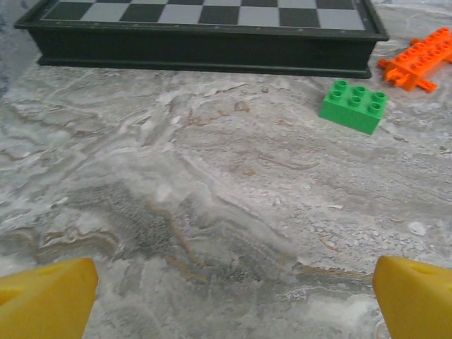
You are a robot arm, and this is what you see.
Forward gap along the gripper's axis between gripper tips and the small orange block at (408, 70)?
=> 208 millimetres.
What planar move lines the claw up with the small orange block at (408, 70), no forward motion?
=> 166 millimetres right; 44 millimetres up.
